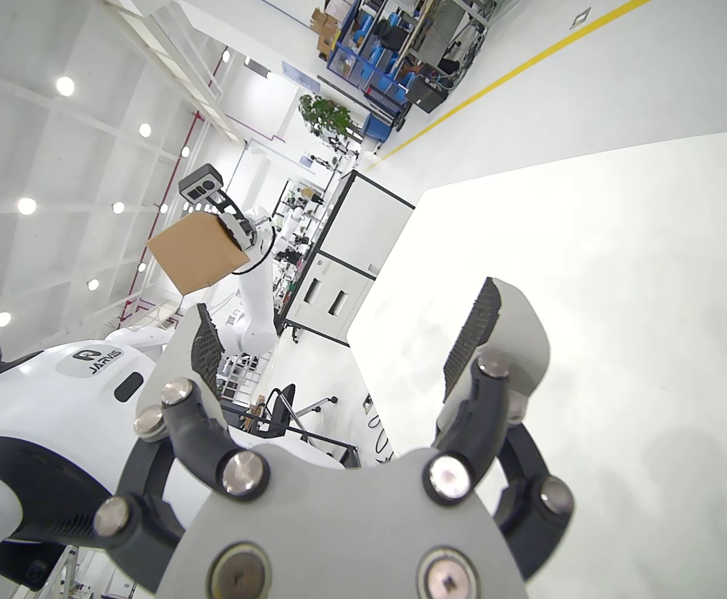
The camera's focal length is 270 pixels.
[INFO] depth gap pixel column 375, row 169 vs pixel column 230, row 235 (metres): 4.71
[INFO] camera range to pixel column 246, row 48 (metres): 4.25
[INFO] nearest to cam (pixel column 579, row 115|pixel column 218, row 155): pixel column 579, row 115
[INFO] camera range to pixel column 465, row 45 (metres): 3.58
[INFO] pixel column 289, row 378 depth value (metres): 4.09
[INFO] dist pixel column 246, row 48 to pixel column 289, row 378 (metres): 5.42
